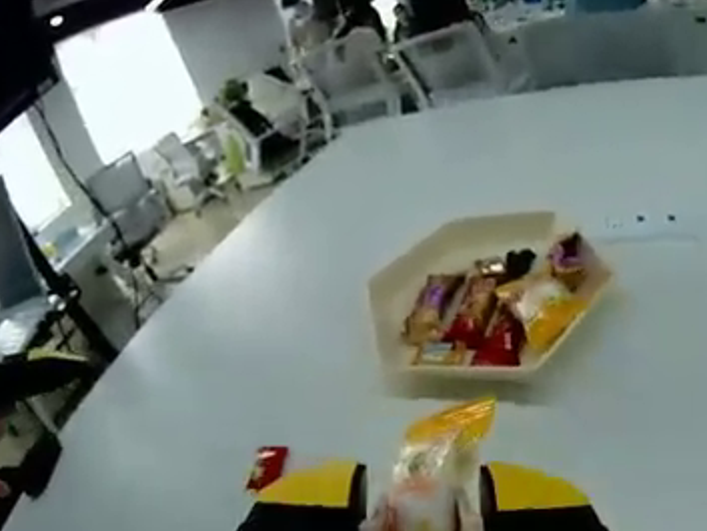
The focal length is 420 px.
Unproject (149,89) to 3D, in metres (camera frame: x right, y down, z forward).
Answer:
(-2.702, -2.206, 4.663)

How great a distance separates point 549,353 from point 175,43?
6133mm

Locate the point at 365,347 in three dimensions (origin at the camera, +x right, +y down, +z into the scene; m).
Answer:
(0.010, 0.074, 0.378)

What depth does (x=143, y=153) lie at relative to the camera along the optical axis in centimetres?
456.0

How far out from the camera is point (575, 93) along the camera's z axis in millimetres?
741

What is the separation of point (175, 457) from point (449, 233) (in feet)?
1.17

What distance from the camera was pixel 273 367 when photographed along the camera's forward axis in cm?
40.9

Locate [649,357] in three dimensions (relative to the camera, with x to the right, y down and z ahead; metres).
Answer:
(0.202, 0.065, 0.236)

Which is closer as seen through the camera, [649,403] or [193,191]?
[649,403]

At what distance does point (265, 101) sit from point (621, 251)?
3302 millimetres

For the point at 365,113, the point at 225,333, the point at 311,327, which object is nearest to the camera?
the point at 311,327

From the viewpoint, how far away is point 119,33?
13.846 feet

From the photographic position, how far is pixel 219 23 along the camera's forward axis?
17.559 ft

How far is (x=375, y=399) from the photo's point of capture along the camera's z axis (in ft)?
1.06

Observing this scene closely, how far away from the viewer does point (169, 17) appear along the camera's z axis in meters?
4.73

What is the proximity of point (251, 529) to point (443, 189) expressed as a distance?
0.56 m

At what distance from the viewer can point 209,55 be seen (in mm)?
5280

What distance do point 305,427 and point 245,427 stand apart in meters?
0.07

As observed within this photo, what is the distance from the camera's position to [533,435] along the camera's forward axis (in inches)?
9.33

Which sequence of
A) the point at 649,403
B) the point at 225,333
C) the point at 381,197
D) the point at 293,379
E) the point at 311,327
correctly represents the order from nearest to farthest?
the point at 649,403
the point at 293,379
the point at 311,327
the point at 225,333
the point at 381,197

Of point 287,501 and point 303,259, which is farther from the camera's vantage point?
point 303,259

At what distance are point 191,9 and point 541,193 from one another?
20.765 ft
